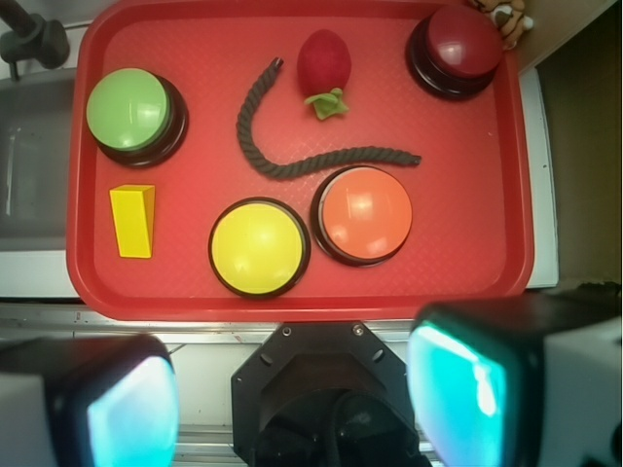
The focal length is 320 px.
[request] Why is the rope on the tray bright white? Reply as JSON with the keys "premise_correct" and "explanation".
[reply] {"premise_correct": false, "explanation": "The rope on the tray isn't bright white; it is a dark grey or blackish colour."}
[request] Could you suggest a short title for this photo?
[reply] Colourful Buttons on a Red Tray
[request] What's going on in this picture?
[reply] A gripper is positioned over a red tray holding four dome-shaped push buttons in different colours, a dark curved rope, a yellow wedge-shaped block and a soft red item with a green end.
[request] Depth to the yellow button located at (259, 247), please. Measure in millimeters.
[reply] 246 mm
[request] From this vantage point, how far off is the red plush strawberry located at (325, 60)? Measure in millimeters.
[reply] 251 mm
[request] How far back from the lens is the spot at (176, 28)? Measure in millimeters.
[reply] 288 mm
